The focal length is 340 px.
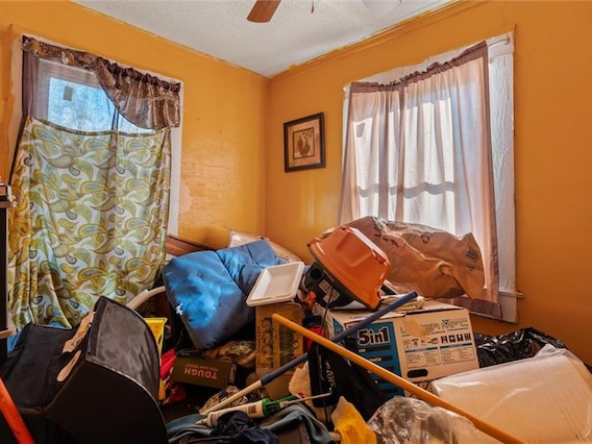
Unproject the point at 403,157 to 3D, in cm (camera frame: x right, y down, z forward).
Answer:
(70, -42, 228)

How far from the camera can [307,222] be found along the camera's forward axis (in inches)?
116

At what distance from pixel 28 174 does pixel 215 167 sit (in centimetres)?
131

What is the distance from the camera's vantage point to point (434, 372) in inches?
55.5

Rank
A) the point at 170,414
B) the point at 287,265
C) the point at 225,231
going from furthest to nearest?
the point at 225,231
the point at 287,265
the point at 170,414

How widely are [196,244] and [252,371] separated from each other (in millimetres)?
1263

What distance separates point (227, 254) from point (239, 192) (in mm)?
858

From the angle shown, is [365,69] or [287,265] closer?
[287,265]

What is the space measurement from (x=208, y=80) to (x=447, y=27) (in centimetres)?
178

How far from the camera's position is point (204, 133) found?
2.79 m

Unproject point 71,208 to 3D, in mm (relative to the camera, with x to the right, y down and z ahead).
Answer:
(-1357, -78, 2015)

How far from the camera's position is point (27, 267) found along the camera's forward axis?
1.80 metres

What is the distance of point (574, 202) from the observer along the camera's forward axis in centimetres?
178

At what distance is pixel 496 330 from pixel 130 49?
294cm

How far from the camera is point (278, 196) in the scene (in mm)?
3183

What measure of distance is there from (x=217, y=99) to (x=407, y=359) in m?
2.43

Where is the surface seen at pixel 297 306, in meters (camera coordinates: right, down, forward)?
(0.01, 0.40, 1.64)

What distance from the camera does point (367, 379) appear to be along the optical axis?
1.27 m

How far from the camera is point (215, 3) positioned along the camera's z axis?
2.07 m

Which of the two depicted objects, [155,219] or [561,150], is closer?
[561,150]

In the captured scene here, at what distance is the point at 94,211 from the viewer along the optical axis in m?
2.11

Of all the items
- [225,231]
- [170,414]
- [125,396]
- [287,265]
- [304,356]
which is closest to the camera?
[125,396]

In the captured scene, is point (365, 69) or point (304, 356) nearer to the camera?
point (304, 356)
